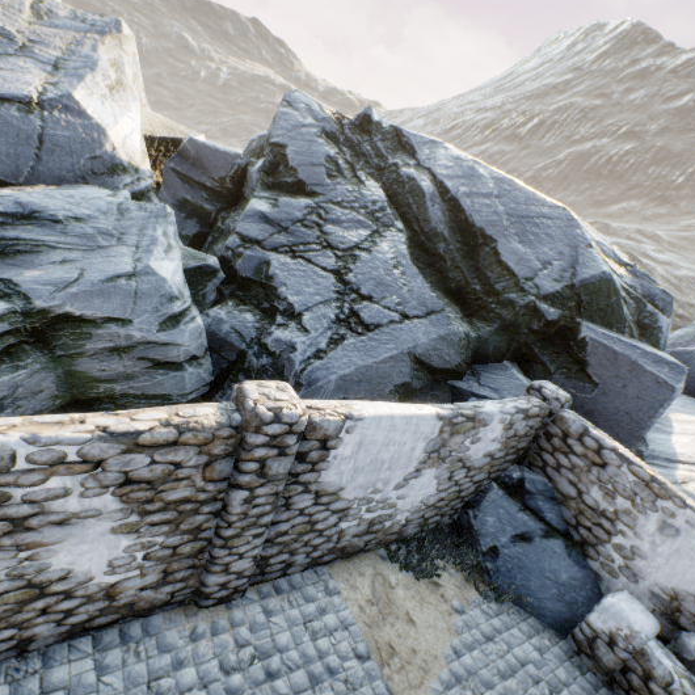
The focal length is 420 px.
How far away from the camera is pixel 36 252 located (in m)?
7.58

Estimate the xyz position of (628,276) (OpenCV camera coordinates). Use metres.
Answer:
(8.61, -2.16, 12.74)

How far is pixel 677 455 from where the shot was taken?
30.5ft

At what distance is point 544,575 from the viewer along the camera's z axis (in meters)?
7.43

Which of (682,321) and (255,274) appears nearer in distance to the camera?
(255,274)

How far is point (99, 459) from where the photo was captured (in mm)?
3828

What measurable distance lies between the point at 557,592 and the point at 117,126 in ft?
48.2

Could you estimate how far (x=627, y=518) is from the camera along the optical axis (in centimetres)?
699

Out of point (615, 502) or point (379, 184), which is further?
point (379, 184)

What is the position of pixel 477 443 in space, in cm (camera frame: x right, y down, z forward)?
(229, 170, 725)

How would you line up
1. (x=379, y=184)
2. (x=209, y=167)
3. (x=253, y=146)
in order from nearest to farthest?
(x=379, y=184) < (x=209, y=167) < (x=253, y=146)

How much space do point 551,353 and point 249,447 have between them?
8.33 meters

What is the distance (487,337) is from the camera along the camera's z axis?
10159mm

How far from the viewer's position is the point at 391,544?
7569mm

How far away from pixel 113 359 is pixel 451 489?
6.50 metres

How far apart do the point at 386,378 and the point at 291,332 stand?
2.14 meters

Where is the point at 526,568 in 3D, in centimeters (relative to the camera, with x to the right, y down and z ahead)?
(329, 406, 750)

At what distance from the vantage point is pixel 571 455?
304 inches

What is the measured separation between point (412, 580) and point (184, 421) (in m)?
5.12

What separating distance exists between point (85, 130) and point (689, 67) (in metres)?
100

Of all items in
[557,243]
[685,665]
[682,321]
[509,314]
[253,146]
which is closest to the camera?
[685,665]

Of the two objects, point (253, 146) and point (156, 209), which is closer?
point (156, 209)

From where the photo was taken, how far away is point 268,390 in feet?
15.6
